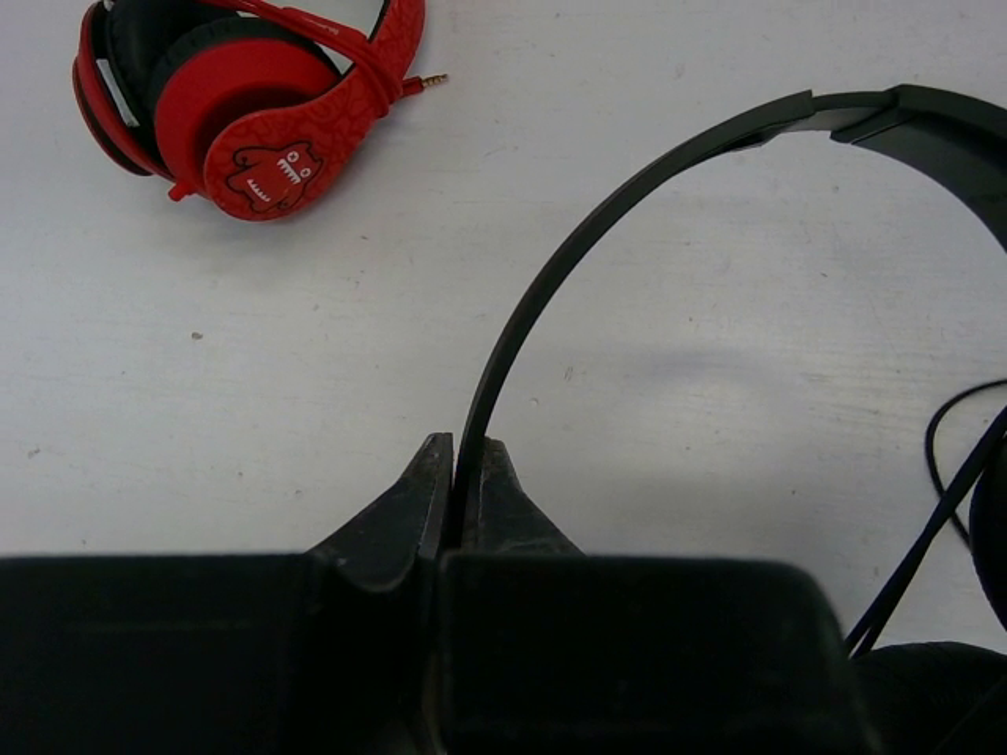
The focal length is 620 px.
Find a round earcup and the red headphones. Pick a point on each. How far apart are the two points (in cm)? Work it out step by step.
Round earcup: pixel (232, 69), depth ≈ 24.9 cm
Red headphones: pixel (225, 103), depth ≈ 25.1 cm
Difference in the image plane ≈ 1.3 cm
Depth difference = 25.1 − 24.9 = 0.2 cm
Distance = √(difference in the image plane² + depth difference²) = √(1.3² + 0.2²) = 1.3 cm
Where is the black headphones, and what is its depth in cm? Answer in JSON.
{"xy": [935, 696], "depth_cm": 13.5}
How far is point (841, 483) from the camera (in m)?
0.25
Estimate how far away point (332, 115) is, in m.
0.27
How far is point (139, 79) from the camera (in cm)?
26.2
